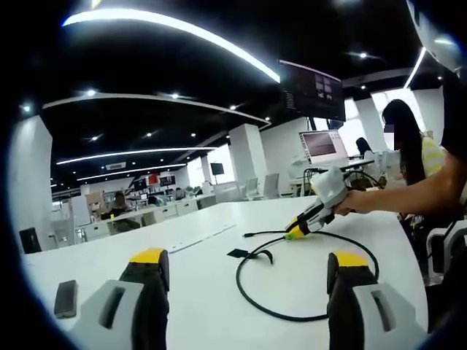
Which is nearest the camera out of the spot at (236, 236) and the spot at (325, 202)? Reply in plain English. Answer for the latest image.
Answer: I'd say the spot at (325, 202).
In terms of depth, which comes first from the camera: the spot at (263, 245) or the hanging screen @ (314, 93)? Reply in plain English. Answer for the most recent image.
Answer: The spot at (263, 245) is the nearer one.
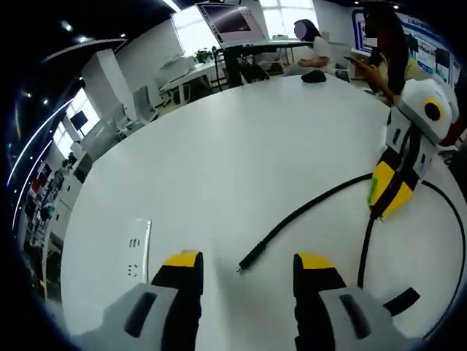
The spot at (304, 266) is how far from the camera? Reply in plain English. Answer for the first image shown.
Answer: The spot at (304, 266) sits about 23.4 centimeters away.
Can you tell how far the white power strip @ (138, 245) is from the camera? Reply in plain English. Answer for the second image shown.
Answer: 16.9 centimeters or so.
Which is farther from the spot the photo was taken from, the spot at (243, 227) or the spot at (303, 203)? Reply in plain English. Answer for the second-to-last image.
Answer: Looks like the spot at (303, 203).
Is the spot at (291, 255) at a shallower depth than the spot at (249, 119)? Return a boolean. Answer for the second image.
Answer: true
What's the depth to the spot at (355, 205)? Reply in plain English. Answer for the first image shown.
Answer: Close to 26.2 centimeters.
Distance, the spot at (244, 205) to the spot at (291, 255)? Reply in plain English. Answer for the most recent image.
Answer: Around 7.7 centimeters.
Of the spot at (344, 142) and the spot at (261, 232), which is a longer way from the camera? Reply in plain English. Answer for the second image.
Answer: the spot at (344, 142)
